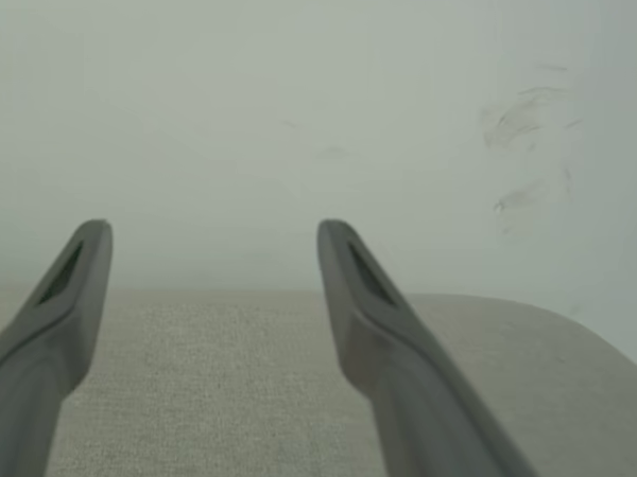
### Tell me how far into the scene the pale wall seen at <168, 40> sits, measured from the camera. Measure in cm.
The depth is 48.8 cm.

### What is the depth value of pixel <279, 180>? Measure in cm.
Around 57.6 cm.

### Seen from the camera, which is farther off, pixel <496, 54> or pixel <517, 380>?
Pixel <496, 54> sits farther back.

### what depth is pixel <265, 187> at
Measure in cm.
Approximately 57.7 cm.

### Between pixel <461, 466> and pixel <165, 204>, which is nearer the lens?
Pixel <461, 466> is nearer.

